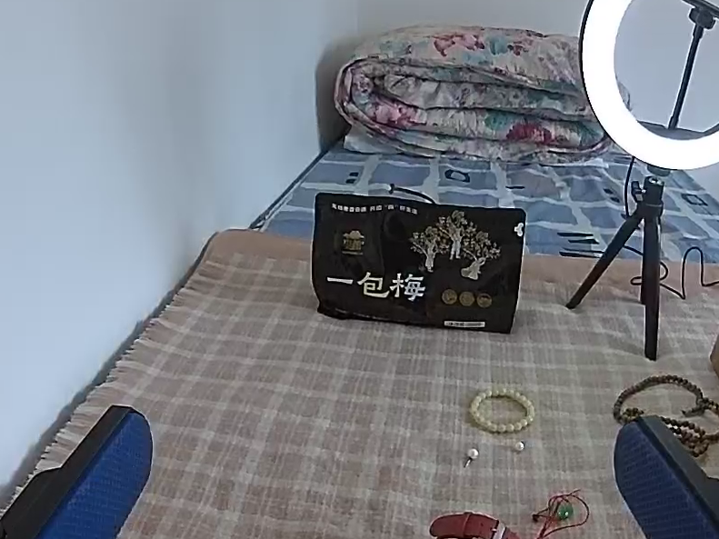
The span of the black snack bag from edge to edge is 5.5 in.
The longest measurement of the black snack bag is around 9.2 in.
